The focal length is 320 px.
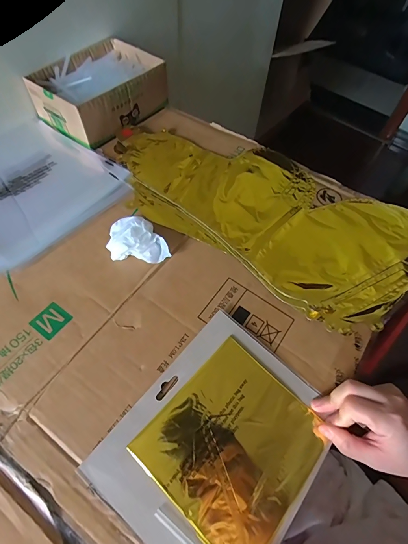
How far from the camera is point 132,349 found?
0.329 m

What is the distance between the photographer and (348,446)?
287 mm

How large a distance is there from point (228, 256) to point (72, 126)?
12.43 inches

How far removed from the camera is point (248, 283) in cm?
38.0

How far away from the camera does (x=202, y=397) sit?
0.301m

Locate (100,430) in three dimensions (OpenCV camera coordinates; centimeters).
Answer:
(-9.6, 14.6, 29.1)

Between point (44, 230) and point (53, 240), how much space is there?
0.063 feet

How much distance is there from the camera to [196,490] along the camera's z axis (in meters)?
0.268

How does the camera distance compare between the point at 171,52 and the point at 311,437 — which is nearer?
the point at 311,437

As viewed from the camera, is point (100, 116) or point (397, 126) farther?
point (397, 126)

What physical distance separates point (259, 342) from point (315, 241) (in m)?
0.165

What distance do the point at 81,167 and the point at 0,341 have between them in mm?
263

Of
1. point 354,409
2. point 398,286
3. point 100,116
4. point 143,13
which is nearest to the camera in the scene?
point 354,409

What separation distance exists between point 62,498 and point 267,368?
215mm

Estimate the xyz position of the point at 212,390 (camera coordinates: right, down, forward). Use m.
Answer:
(0.009, 0.115, 0.306)

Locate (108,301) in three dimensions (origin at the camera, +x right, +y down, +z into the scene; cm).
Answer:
(-10.8, 3.3, 35.7)

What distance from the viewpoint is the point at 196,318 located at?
13.93 inches

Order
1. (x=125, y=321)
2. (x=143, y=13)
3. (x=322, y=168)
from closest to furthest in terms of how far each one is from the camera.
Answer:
1. (x=125, y=321)
2. (x=143, y=13)
3. (x=322, y=168)

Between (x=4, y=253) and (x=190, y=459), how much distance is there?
1.039 ft

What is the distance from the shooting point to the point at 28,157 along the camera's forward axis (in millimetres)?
483

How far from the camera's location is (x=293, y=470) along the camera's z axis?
0.285 m

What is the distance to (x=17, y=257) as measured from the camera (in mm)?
384

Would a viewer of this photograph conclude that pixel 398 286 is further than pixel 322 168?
No
